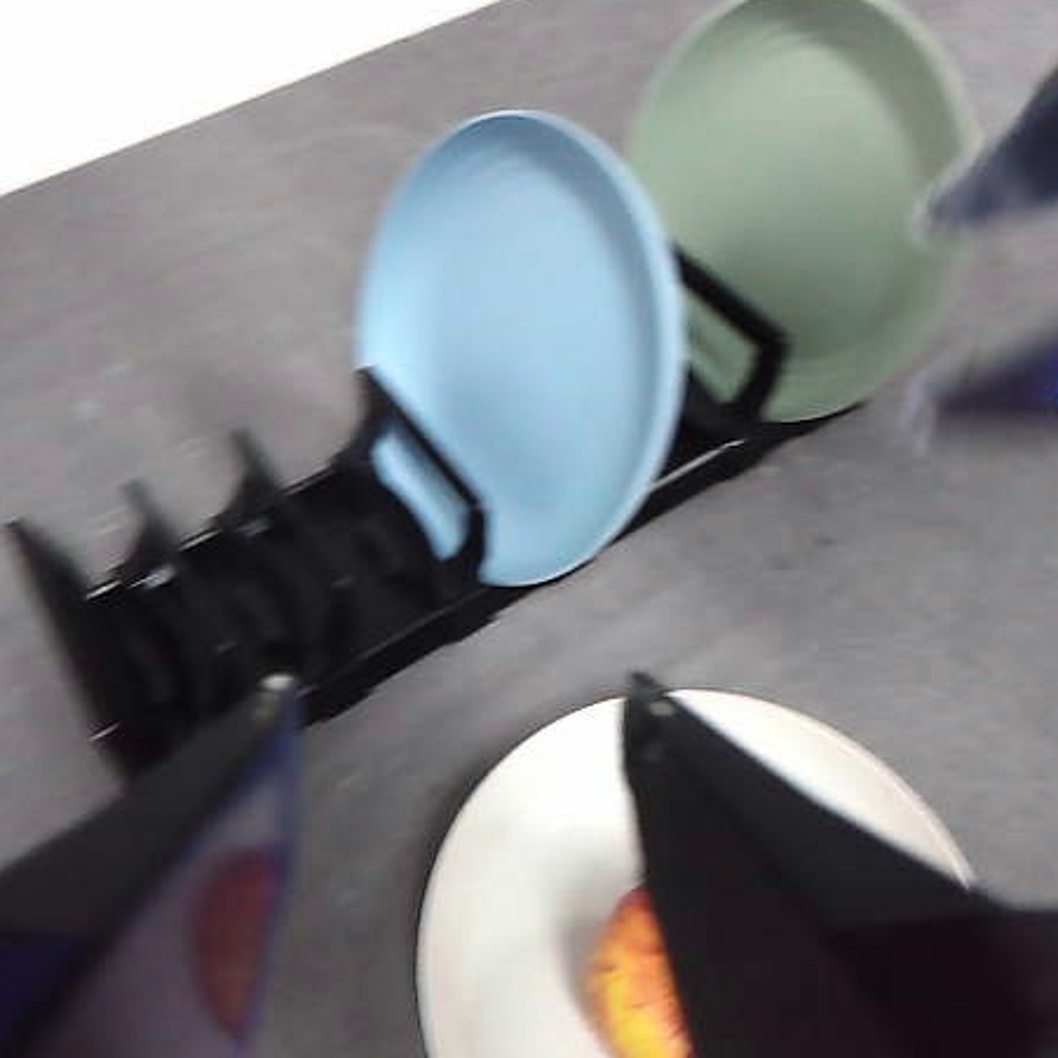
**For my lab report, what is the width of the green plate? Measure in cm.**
15.4 cm.

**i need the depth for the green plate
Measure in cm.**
52.1 cm.

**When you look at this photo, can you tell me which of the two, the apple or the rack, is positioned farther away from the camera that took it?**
The rack.

